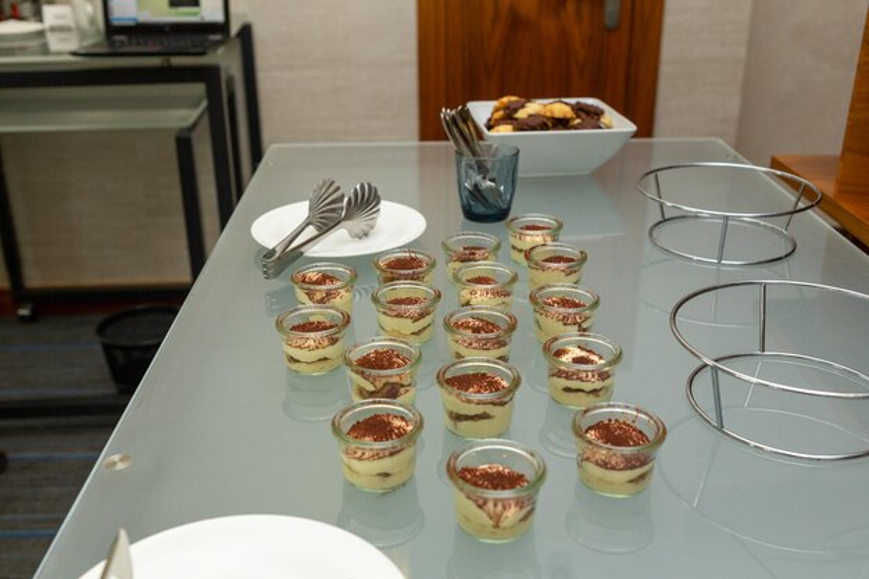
distance from the white plate at pixel (x=340, y=240) to the white ceramic bowl at pixel (x=560, y=142) is roughly 42 centimeters
End to end, the metal stand at pixel (x=723, y=215) spans about 26 centimeters.
The range from the camera to the metal stand at pixel (x=723, y=215) is 192 centimeters.
The estimated depth of the serving tong at pixel (x=326, y=222) from the camera is 196 centimeters.
